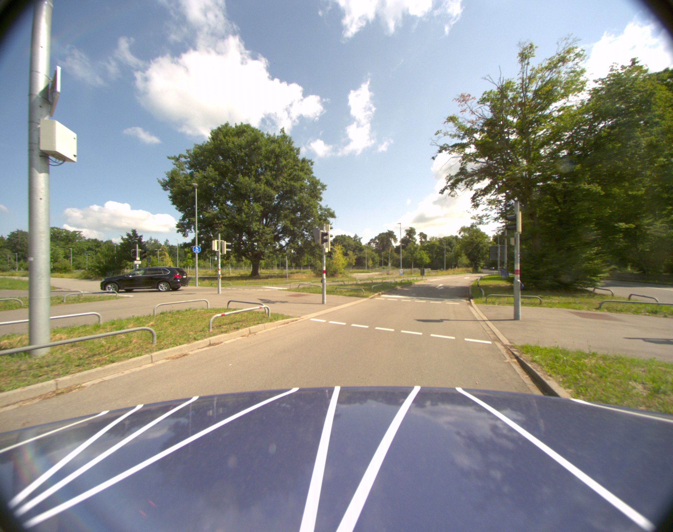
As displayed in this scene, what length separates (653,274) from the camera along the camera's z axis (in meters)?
26.9

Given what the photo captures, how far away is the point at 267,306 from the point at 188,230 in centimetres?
2832

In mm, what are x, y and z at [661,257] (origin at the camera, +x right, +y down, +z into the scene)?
(36250, -1281, 26478)

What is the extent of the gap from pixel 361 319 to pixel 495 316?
15.7ft

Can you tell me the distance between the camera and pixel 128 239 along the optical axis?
3024 cm

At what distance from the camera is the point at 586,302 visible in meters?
10.6

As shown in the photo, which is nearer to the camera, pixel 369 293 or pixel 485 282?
pixel 369 293

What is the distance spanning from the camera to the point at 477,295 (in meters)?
13.6

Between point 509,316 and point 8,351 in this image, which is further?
point 509,316

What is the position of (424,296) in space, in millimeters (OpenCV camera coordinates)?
(5348, 1708, 14660)

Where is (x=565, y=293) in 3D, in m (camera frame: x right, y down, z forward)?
(12.26, 1.37, 12.75)

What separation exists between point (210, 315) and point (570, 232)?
62.0 feet

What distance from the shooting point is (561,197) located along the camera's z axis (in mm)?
14545

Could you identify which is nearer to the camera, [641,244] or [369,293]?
[369,293]

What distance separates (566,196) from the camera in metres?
14.5

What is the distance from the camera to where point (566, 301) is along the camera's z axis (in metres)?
10.9

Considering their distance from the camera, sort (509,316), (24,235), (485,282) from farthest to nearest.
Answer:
(485,282) → (509,316) → (24,235)

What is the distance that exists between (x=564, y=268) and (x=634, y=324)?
6554mm

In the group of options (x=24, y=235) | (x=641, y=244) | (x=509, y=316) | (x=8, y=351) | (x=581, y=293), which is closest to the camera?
(x=24, y=235)

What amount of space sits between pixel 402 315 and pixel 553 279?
1077 centimetres

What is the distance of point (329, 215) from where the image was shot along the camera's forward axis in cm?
3363

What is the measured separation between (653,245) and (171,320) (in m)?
45.9

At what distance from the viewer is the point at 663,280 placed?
927 inches
